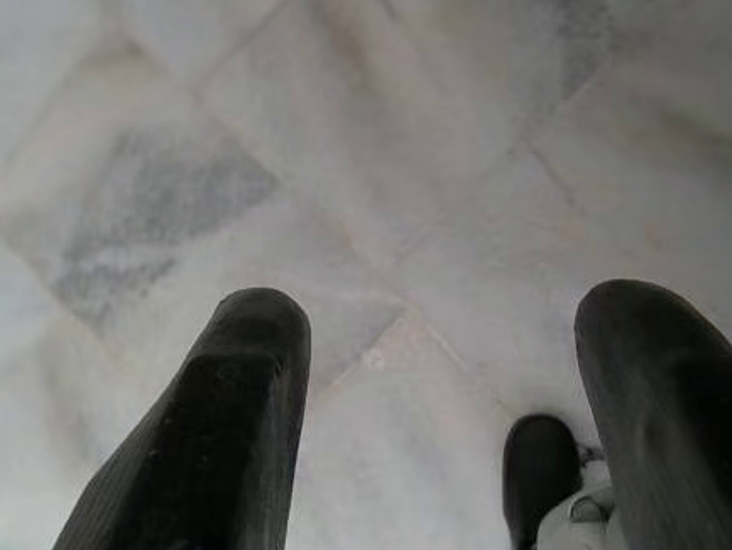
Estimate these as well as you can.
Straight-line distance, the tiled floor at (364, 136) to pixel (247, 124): 120 mm.
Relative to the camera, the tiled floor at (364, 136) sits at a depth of 693 mm.
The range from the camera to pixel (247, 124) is 715 mm.
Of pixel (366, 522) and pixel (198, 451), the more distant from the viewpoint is pixel (366, 522).
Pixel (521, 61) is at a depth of 674 mm.
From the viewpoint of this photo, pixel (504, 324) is 654 mm away.
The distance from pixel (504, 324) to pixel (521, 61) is 253 mm.
